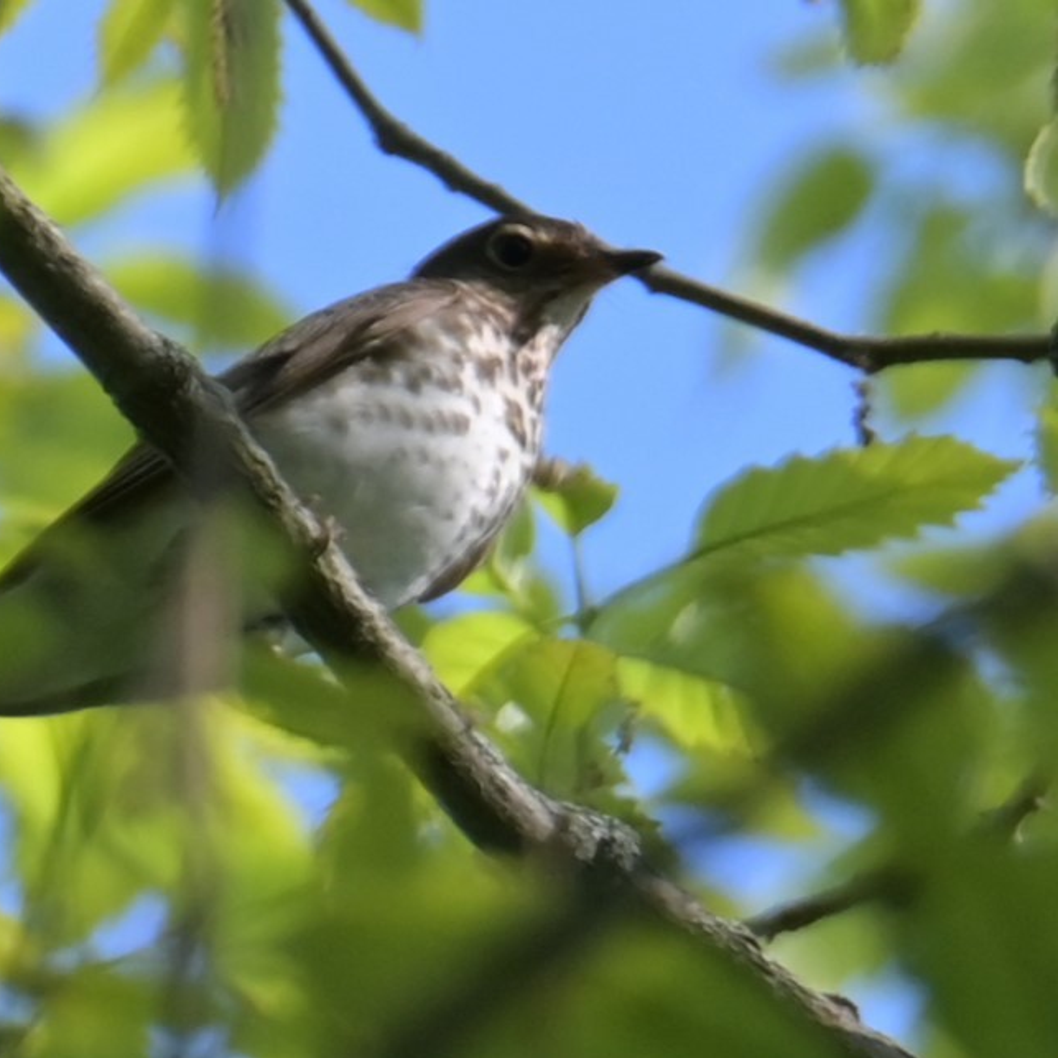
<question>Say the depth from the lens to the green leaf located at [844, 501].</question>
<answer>561mm</answer>
